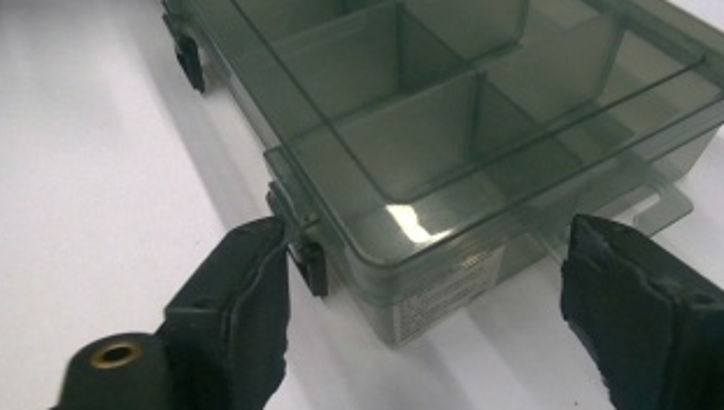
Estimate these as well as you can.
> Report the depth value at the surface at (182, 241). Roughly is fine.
It's 18cm away.
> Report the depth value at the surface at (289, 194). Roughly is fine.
It's 13cm away.
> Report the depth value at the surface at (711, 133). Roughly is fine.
It's 15cm away.
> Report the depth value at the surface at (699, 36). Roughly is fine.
It's 15cm away.
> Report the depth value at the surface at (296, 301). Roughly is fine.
It's 16cm away.
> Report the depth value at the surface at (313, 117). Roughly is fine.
It's 14cm away.
